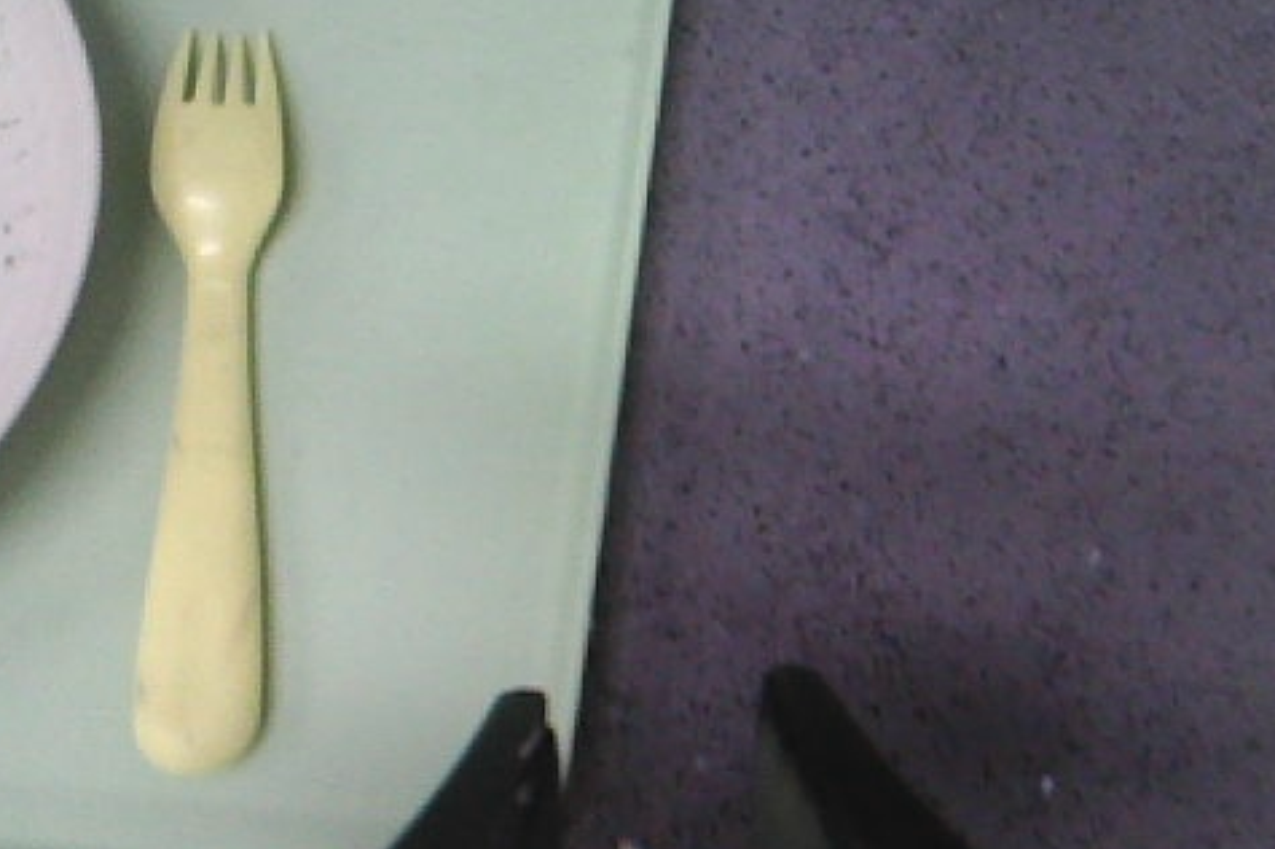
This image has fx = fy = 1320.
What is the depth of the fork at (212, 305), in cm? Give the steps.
Real size ≈ 15.3 cm
Edges: (199, 770), (221, 39)
Apparent size = √((221 - 199)² + (770 - 39)²) = 731 px
Depth = focal length × real size / apparent size = 1320 × 15.3 / 731 = 27.6 cm
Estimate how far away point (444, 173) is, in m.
0.287
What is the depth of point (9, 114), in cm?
27.3
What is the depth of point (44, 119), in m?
0.268
